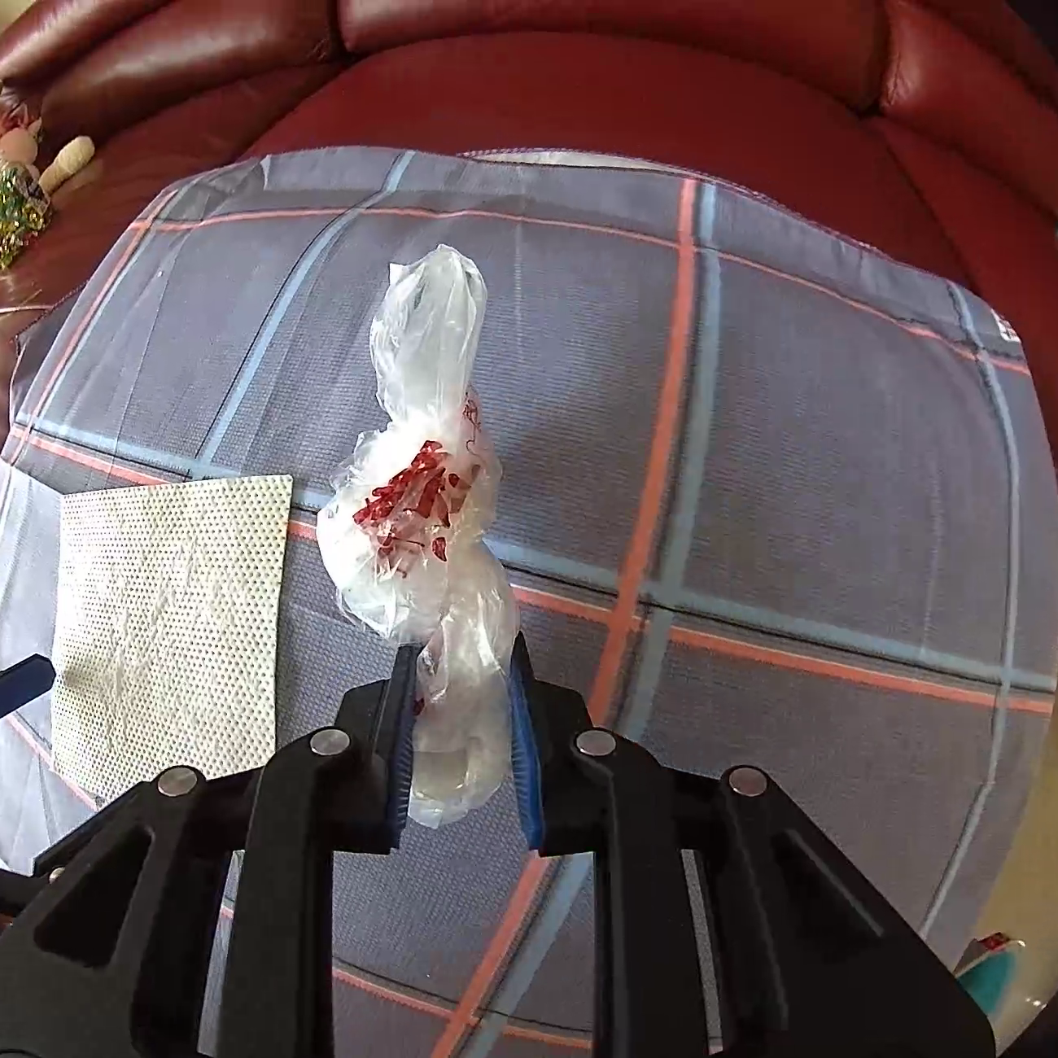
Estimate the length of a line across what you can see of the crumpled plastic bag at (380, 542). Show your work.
Actual span ≈ 4.0 cm
Opposite edges: (318, 548), (486, 532)
Span in pixels = √((486 − 318)² + (548 − 532)²) = 169 px
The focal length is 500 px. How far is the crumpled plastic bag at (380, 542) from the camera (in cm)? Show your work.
Distance = focal length × actual span ÷ span in pixels = 500 × 4.0 ÷ 169 = 11.8 cm
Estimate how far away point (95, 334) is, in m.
0.228
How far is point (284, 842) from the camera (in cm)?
5.3
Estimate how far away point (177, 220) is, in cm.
24.8
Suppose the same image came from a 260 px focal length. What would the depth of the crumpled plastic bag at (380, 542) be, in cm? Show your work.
Distance = focal length × actual span ÷ span in pixels = 260 × 4.0 ÷ 169 = 6.2 cm
